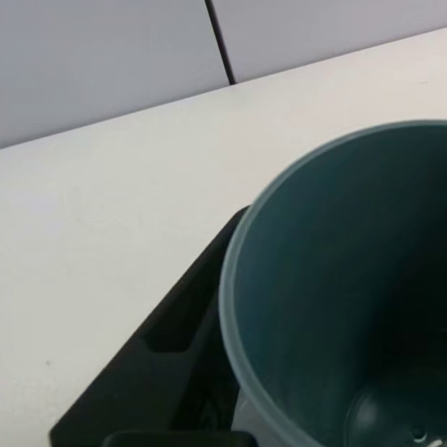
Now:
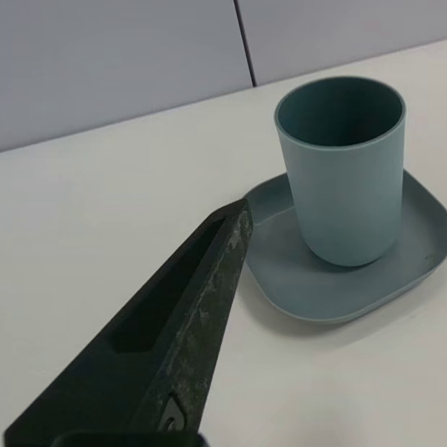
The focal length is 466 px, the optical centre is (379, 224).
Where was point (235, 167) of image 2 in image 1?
[192, 242]
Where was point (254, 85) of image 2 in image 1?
[232, 82]
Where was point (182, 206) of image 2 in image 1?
[87, 332]
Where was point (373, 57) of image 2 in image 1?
[418, 34]
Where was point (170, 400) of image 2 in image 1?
on the gripper
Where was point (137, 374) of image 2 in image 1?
on the gripper
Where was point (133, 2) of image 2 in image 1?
out of view
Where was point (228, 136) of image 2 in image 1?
[184, 176]
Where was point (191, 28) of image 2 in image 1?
out of view
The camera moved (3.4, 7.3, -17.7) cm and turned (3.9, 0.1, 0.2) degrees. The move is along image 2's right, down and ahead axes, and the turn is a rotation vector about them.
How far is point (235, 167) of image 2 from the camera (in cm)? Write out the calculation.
Match in image 1: (192, 242)
Lens distortion: small
With the camera's turn undone = (192, 242) rotated by (-3.9, -0.1, -0.2) degrees = (190, 275)
Shift in y = 275 - 167 = 108 px
Pixels from centre = 275 - 224 = 51 px
Depth = (focal length * move down - pixels from centre * move ahead) / shift = (466 * 7.3 - 51 * (-17.7)) / 108 = (3401.8 - (-902.7)) / 108 = 4304.5 / 108 = 39.9 cm
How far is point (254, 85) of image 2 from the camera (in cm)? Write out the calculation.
Match in image 1: (232, 82)
Lens distortion: small
With the camera's turn undone = (232, 82) rotated by (-3.9, -0.1, -0.2) degrees = (233, 116)
Shift in y = 116 - 85 = 31 px
Pixels from centre = 116 - 224 = -108 px
Depth = (focal length * move down - pixels from centre * move ahead) / shift = (466 * 7.3 - (-108) * (-17.7)) / 31 = (3401.8 - 1911.6) / 31 = 1490.2 / 31 = 48.1 cm
